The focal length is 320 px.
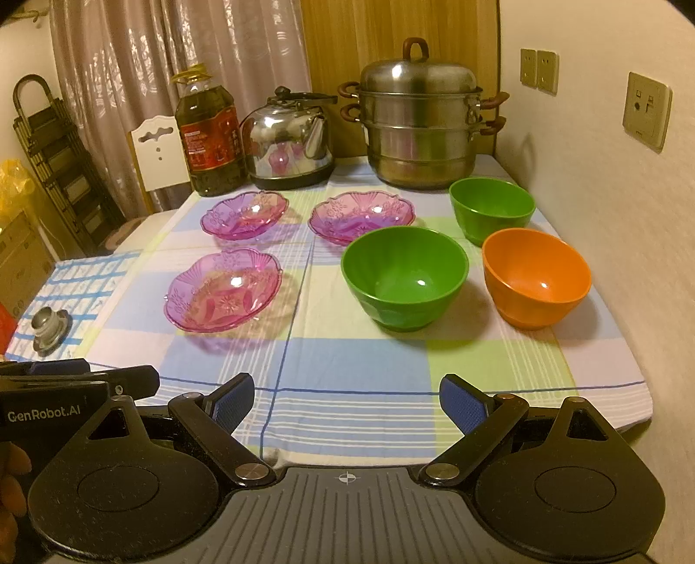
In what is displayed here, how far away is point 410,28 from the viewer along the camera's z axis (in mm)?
594

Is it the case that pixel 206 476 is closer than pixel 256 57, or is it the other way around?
pixel 206 476

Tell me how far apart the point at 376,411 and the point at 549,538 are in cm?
29.8

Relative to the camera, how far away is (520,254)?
406mm

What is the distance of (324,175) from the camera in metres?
0.76

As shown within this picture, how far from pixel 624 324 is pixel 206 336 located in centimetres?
60.0

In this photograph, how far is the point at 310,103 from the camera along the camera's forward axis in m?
0.65

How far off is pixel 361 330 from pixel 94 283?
4.157 feet

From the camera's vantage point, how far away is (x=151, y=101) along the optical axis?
1416 millimetres

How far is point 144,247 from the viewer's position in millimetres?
1266

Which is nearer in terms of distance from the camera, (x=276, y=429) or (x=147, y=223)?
(x=276, y=429)

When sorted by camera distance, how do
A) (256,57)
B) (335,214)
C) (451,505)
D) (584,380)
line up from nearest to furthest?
(451,505), (584,380), (335,214), (256,57)

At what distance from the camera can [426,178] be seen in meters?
0.64

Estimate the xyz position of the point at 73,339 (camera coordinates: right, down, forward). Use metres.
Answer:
(-0.954, 0.139, 0.835)

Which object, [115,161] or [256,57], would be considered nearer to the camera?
[256,57]

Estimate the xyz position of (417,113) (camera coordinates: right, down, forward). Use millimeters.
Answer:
(140, -362, 546)

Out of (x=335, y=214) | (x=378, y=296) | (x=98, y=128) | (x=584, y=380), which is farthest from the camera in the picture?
(x=98, y=128)

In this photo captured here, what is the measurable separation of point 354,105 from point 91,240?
2110mm

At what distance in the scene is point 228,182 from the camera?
30.12 inches

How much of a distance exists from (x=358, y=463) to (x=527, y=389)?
20.0cm

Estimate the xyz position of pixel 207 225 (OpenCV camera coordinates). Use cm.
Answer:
(-27.6, -14.9, 59.9)

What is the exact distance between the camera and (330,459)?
0.29 m

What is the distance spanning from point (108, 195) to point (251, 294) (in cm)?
231.4
